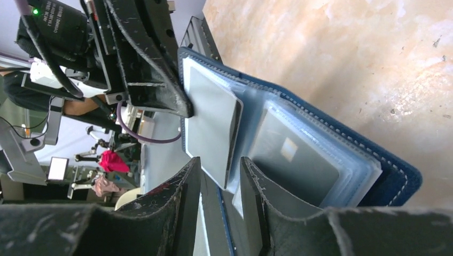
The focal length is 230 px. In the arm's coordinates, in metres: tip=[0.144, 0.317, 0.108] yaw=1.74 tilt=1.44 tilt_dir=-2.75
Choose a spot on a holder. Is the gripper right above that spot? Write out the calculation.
Holder: at (392, 178)
Spot straight below the gripper: (319, 179)
Offset right in the picture: about 0.081 m
Offset up in the picture: about -0.024 m
Picture right, in the arm's axes = (cos(yaw), sin(yaw)) = (cos(1.74), sin(1.74)) = (-0.168, 0.986)
Picture up, in the arm's axes = (-sin(yaw), cos(yaw)) = (-0.986, -0.168)
Move = offset right * picture right + offset up * picture up = 0.081 * (-0.168, 0.986) + (-0.024) * (-0.986, -0.168) = (0.010, 0.084) m
New position = tip + move = (0.144, 0.317) + (0.010, 0.084) = (0.154, 0.401) m
Length of the move = sqrt(0.010^2 + 0.084^2) = 0.085 m
Lined up (within 0.02 m)? 0.085 >= 0.02, so no
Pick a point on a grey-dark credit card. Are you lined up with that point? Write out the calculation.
Grey-dark credit card: at (211, 122)
Spot straight below the gripper: (319, 179)
Offset right in the picture: about -0.004 m
Offset up in the picture: about 0.029 m
Picture right, in the arm's axes = (cos(yaw), sin(yaw)) = (cos(1.74), sin(1.74)) = (-0.168, 0.986)
Picture up, in the arm's axes = (-sin(yaw), cos(yaw)) = (-0.986, -0.168)
Move = offset right * picture right + offset up * picture up = -0.004 * (-0.168, 0.986) + 0.029 * (-0.986, -0.168) = (-0.028, -0.009) m
New position = tip + move = (0.144, 0.317) + (-0.028, -0.009) = (0.116, 0.308) m
Length of the move = sqrt((-0.028)^2 + (-0.009)^2) = 0.029 m
Lined up (within 0.02 m)? 0.029 >= 0.02, so no
